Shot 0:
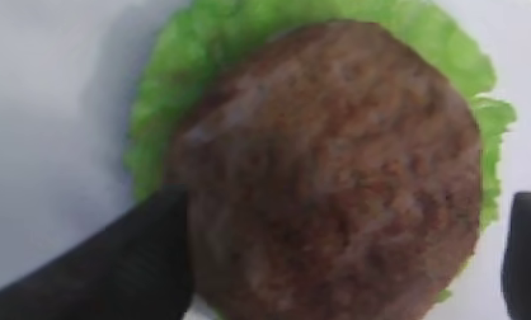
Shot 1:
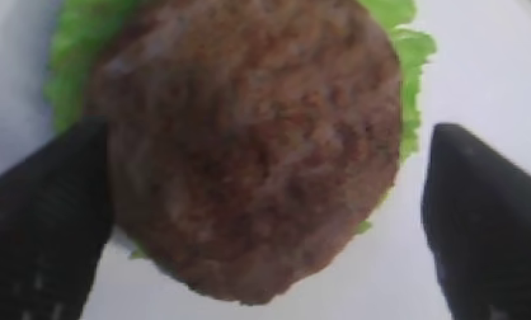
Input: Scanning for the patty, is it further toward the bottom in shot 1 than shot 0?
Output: No
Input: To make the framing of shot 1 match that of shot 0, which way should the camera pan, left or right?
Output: Left
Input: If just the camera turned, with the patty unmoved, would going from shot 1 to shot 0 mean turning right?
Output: No
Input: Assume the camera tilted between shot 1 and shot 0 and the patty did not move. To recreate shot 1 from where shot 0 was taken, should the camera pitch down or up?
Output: Down
